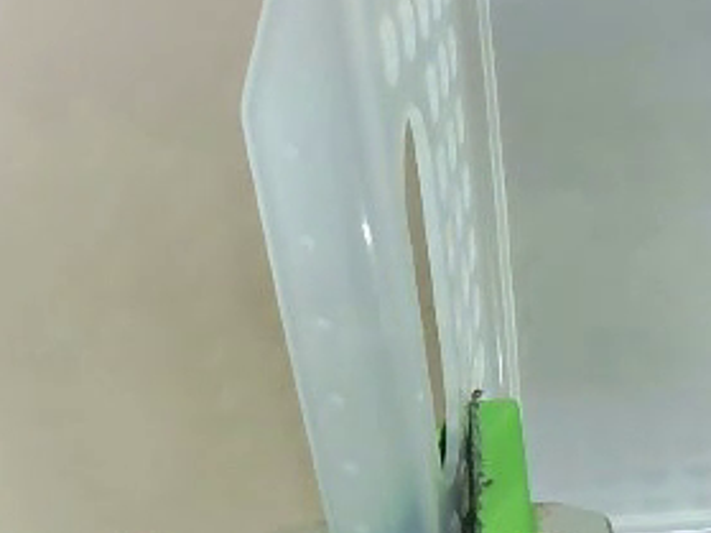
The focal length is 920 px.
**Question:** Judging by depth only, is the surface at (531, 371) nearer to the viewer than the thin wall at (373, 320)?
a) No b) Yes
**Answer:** a

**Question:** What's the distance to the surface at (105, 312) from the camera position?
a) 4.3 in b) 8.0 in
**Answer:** b

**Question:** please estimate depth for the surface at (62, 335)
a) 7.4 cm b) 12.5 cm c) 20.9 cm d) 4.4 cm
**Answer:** c

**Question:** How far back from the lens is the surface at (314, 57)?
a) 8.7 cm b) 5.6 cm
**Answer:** a

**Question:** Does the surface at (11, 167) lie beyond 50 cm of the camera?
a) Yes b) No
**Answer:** b

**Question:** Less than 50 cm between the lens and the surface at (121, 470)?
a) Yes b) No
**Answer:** a

